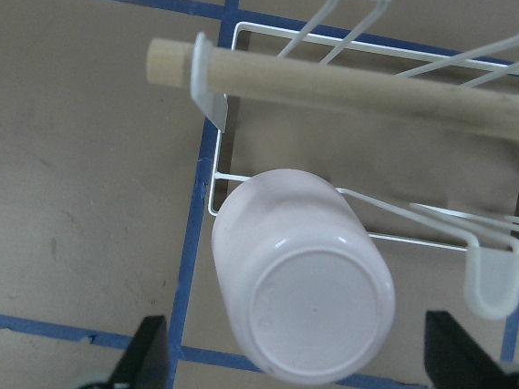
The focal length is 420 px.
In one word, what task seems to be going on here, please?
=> Racking
gripper to the pale pink IKEA cup near 303,307 move?? left right up down fwd back
(Unit: cm)
=> right: 0 cm / up: 1 cm / back: 2 cm
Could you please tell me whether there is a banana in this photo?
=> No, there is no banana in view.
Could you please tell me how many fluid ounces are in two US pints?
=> There are 32 US fluid ounces in two US pints.
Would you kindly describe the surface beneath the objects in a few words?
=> Grey-brown surface with blue lines
